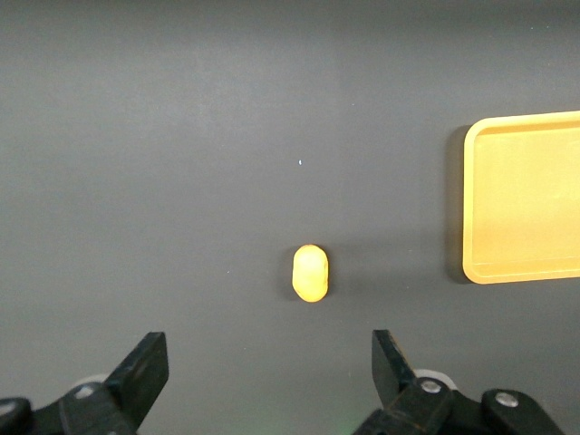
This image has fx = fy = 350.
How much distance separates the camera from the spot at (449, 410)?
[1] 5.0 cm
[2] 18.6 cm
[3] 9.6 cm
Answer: 3
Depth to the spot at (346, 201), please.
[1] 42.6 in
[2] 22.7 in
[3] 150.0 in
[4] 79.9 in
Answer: 2
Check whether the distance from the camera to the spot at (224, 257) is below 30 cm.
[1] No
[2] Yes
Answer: 1
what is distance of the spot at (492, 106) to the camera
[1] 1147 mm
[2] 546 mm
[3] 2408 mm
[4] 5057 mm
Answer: 2
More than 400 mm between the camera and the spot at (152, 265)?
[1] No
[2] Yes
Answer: 2
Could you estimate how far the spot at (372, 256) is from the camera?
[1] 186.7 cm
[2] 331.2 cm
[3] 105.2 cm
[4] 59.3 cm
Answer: 4
